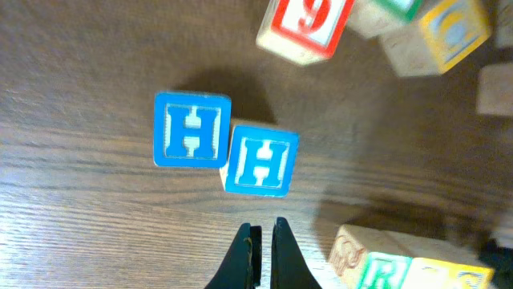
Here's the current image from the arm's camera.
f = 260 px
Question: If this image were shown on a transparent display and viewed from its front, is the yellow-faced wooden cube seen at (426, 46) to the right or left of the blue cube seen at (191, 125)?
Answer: right

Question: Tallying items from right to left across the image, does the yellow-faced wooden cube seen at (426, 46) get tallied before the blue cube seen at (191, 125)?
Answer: yes

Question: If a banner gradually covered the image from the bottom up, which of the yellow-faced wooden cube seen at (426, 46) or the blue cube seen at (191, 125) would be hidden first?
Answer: the blue cube

